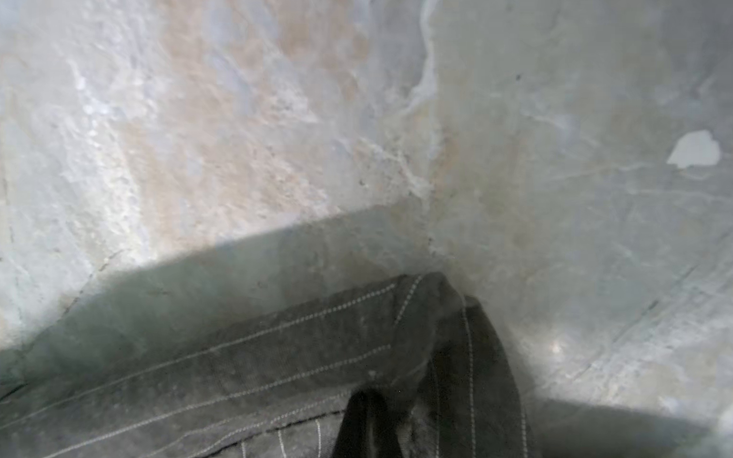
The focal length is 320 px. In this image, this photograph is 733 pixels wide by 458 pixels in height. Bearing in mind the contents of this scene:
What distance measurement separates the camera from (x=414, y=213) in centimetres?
7.9

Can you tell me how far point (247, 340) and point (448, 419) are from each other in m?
0.058

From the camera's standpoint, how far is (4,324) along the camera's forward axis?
12.3 centimetres

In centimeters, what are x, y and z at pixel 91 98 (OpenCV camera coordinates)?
(-7.5, -3.3, 8.6)

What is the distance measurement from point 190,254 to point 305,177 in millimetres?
45

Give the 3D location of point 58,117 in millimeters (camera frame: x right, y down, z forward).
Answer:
(-87, -30, 90)

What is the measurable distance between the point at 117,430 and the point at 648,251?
0.503 feet

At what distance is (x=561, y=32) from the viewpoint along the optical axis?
0.063 m

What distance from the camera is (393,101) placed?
0.237ft

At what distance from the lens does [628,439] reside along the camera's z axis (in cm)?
8.8

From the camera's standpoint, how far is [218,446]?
0.359ft

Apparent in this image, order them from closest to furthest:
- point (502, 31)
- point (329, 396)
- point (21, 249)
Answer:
1. point (502, 31)
2. point (329, 396)
3. point (21, 249)

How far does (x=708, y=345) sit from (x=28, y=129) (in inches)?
7.41

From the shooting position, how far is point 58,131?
0.091 metres

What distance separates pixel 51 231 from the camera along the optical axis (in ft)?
0.341

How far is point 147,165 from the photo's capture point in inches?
3.51

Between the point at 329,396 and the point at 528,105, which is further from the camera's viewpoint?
the point at 329,396

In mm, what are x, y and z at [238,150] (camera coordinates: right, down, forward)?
(-33, -19, 83)

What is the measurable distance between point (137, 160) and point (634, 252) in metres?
0.128

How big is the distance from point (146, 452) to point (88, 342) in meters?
0.045

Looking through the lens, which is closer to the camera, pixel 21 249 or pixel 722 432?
pixel 722 432

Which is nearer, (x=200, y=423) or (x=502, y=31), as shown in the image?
(x=502, y=31)

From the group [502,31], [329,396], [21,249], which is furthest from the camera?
[21,249]
